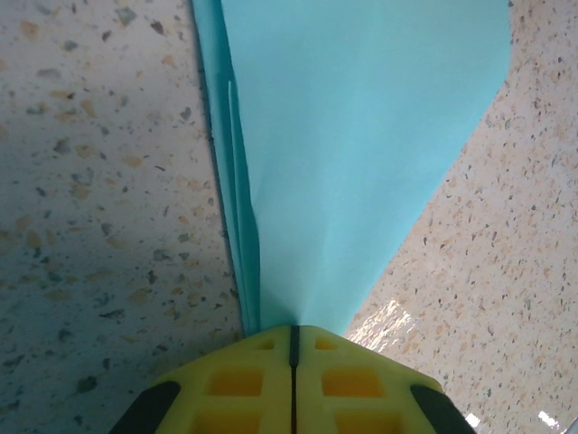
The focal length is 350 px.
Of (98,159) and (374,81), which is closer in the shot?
(98,159)

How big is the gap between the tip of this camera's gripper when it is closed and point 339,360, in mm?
24

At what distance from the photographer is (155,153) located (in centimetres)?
7.1

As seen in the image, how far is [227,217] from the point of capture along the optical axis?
0.080 metres

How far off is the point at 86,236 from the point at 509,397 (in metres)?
0.184

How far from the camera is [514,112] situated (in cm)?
12.5

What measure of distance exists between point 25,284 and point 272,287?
50mm

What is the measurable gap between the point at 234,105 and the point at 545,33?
12.4 cm

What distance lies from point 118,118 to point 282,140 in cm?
3.4

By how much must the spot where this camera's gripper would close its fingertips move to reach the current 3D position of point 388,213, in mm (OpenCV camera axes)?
(27, -35, 7)

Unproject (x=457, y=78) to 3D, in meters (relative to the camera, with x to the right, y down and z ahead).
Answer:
(0.049, -0.040, 0.101)

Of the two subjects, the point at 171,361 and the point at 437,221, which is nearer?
the point at 171,361

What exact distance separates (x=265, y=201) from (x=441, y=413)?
0.052 metres

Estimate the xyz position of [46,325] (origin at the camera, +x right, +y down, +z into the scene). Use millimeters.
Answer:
(-47, 21, 67)

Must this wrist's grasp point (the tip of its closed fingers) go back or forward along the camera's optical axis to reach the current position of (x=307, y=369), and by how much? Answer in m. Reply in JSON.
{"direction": "back", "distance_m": 0.026}

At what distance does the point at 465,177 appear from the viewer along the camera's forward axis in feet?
0.387

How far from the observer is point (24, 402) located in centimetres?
6.8

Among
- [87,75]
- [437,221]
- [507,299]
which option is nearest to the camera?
[87,75]

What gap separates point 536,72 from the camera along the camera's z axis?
12.7 cm

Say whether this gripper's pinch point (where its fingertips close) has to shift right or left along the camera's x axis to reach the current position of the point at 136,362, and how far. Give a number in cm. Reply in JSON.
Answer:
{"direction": "left", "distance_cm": 3.5}

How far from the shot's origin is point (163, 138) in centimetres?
7.1

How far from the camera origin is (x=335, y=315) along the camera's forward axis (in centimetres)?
9.9

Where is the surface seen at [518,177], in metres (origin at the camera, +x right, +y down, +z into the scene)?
(0.088, -0.015, 0.133)

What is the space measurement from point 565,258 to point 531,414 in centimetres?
7.9

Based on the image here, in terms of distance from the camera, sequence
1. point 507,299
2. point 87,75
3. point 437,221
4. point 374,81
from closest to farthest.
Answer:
point 87,75 → point 374,81 → point 437,221 → point 507,299

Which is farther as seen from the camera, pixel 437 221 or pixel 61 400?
pixel 437 221

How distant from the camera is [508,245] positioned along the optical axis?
13.7 cm
